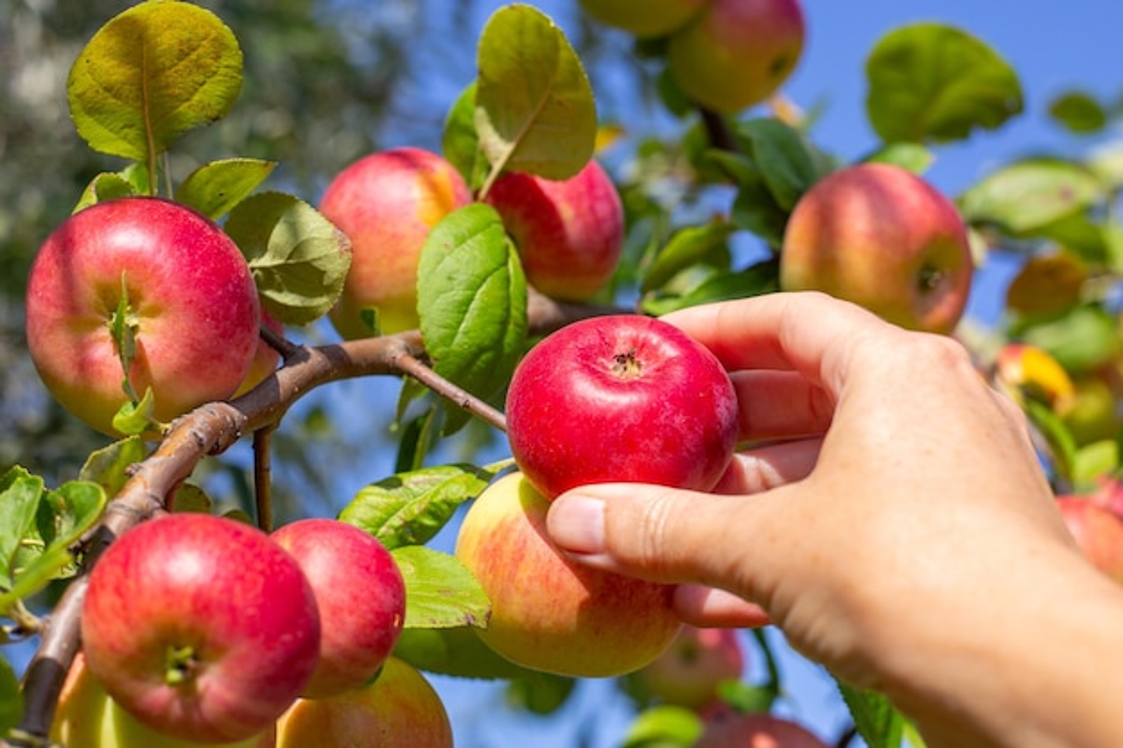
the ripe red apple near (160, 309) depth (from camera) = 560mm
spatial distance the green leaf near (472, 304) to the ripe red apple near (160, 309) = 124mm
the green leaf near (472, 304) camera depth = 652mm
depth to point (874, 219) = 743mm
